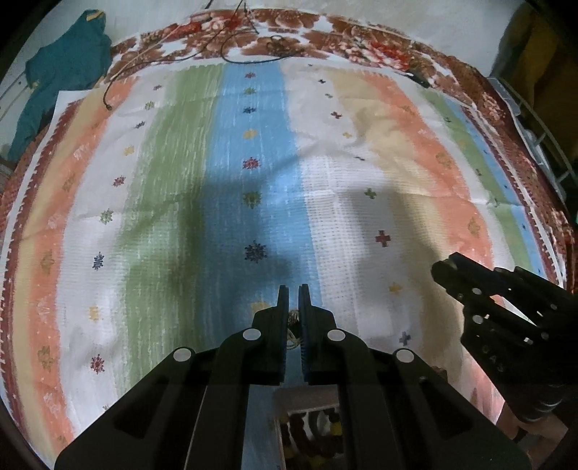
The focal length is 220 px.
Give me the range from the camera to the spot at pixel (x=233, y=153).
26.4 cm
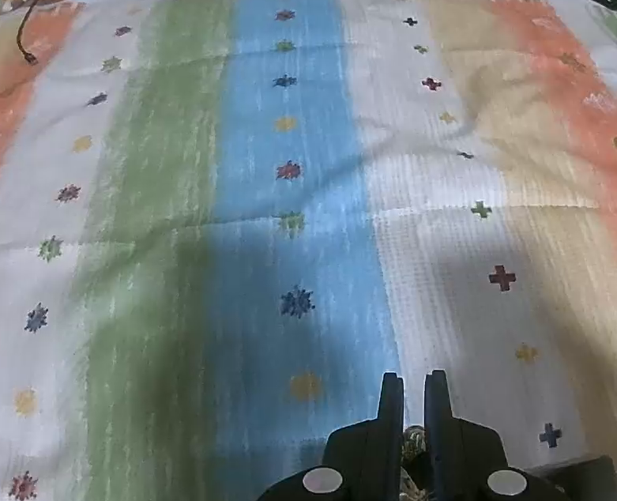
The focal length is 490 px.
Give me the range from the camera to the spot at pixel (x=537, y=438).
25.6 cm
